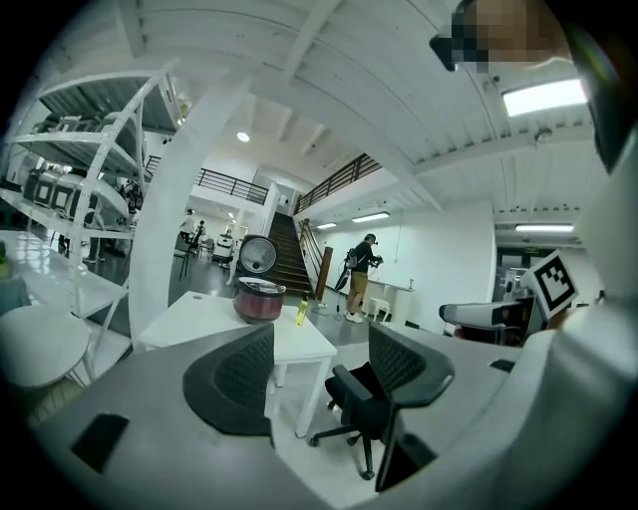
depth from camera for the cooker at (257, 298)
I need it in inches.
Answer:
About 25.5 inches.
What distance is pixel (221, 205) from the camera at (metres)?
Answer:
The depth is 5.157 metres.
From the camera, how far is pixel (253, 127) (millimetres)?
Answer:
Its depth is about 4327 millimetres.
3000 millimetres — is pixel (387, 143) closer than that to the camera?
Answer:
Yes
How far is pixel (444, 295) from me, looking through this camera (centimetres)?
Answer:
Roughly 225.2 centimetres.
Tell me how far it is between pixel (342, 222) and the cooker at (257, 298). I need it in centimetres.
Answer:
Around 482.9 centimetres.
